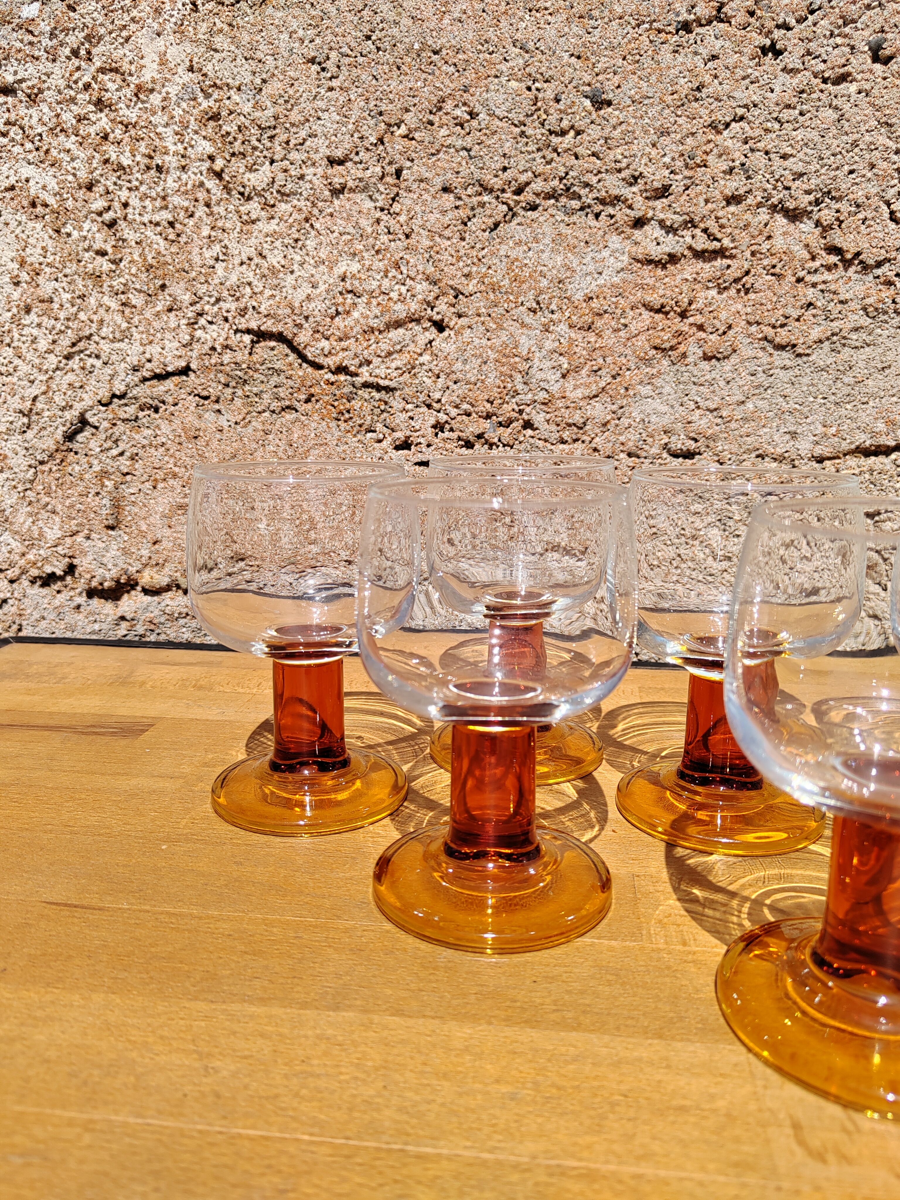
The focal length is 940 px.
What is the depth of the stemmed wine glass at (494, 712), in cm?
25.8
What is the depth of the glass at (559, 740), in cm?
35.8
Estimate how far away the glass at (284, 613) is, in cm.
31.9
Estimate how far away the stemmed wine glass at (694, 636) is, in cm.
30.8
